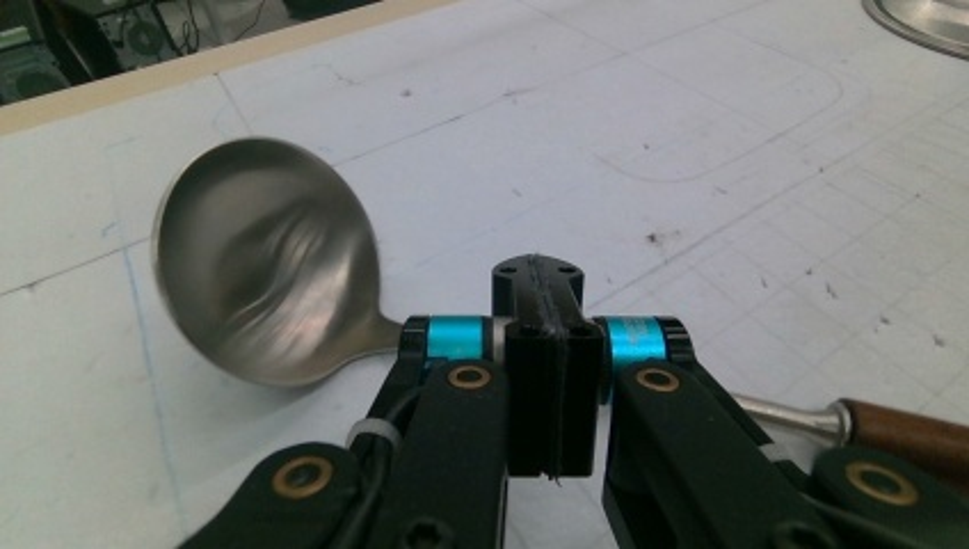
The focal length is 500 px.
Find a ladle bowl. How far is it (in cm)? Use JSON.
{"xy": [263, 248], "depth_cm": 14.0}
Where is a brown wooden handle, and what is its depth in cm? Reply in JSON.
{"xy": [926, 440], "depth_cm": 11.4}
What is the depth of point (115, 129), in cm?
25.5
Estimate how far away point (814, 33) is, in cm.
28.7
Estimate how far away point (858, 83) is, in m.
0.248
